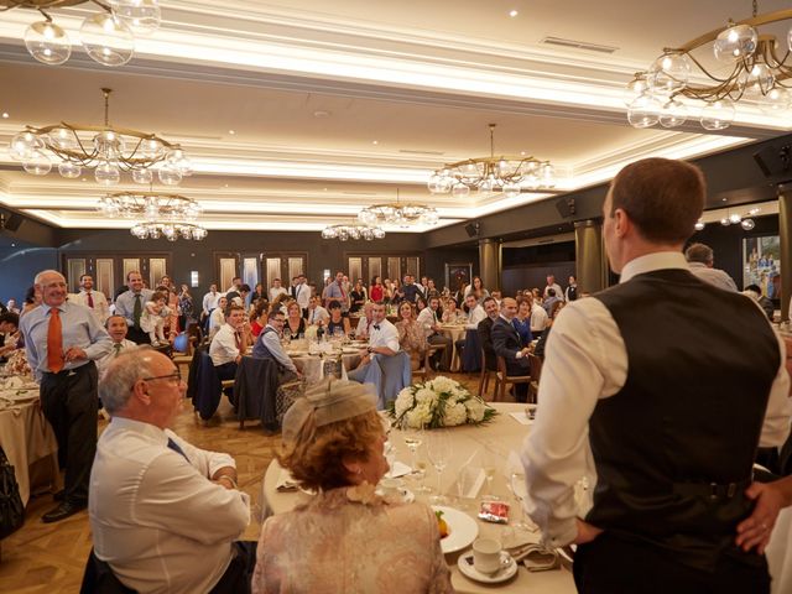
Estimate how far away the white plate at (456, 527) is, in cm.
163.7
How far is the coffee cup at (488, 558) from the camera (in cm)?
140.2
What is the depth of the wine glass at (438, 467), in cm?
189.9
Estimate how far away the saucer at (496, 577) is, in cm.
141.1
